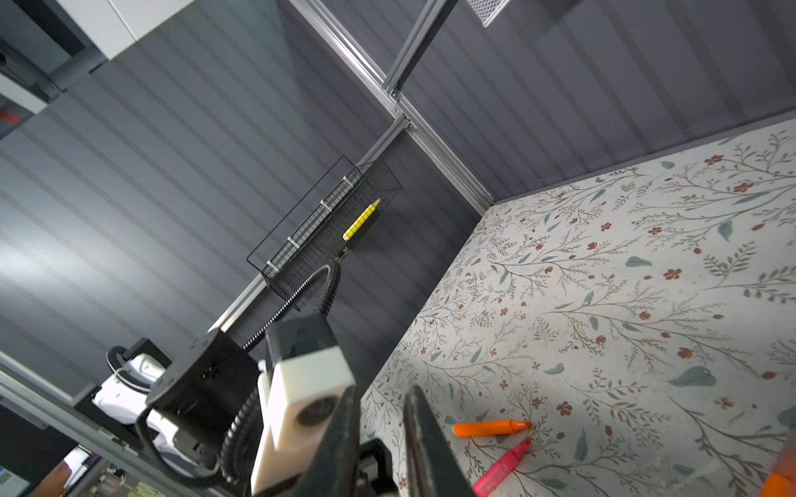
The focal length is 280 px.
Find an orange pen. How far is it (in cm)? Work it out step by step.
Pixel: (491, 428)
Endpoints: (453, 431), (532, 425)
Apparent size = √((532 - 453)² + (431 - 425)²) = 79 px
Physical size ≈ 11.2 cm
Distance from the camera = focal length · physical size / apparent size = 280 · 11.2 / 79 = 39.7 cm
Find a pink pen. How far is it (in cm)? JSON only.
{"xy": [501, 466], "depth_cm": 32.9}
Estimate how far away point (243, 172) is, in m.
0.704
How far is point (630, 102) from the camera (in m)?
0.482
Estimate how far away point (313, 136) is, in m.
0.764
